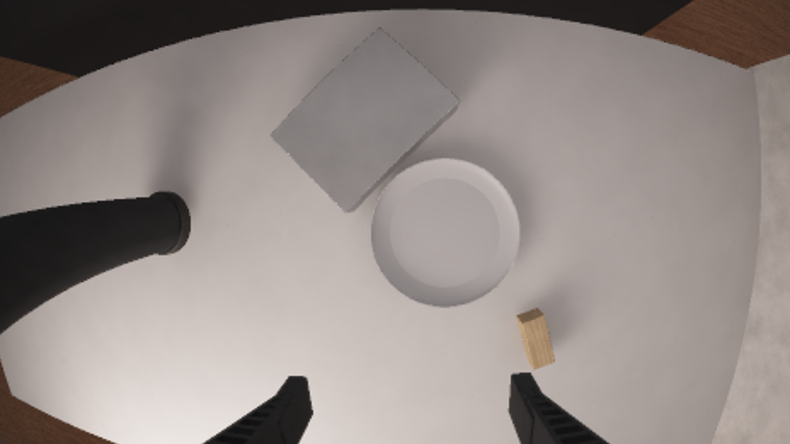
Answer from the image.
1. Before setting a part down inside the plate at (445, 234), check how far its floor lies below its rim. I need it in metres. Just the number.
0.012
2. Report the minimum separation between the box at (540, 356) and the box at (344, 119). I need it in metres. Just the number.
0.237
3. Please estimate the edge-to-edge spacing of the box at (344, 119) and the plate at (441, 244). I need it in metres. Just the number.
0.008
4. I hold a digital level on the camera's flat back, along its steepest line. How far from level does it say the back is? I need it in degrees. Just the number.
6
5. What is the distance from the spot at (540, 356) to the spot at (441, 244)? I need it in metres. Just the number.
0.189
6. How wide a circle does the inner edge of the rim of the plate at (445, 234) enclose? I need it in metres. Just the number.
0.175
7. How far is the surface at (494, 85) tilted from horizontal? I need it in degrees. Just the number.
0
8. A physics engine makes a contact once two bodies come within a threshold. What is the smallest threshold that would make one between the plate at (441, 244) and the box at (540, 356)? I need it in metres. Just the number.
0.051
